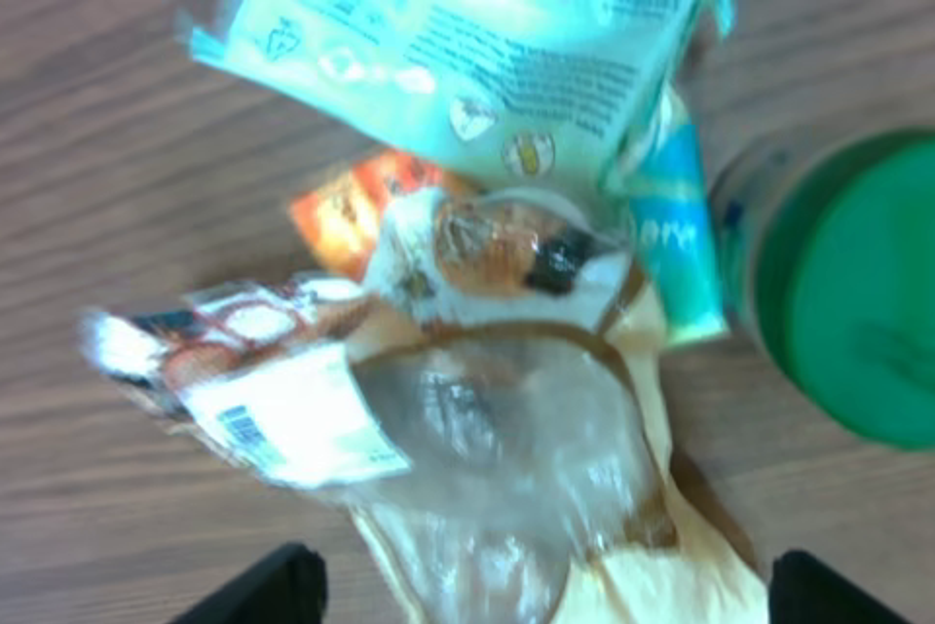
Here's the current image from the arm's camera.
Is the white barcode label at 287,416 within 5 cm of the gripper's line of approach? Write 1 for yes and 0 for no.
0
Is the green packet at 503,86 within 2.9 cm of the gripper's line of approach? Write 1 for yes and 0 for no.
0
How far is the white barcode label at 287,416 in front of your fingers, counting only the gripper's forward direction, in centimetres?
7.1 cm
What's the depth of the green packet at 503,86 in this frame, in centimetres?
14.9 cm
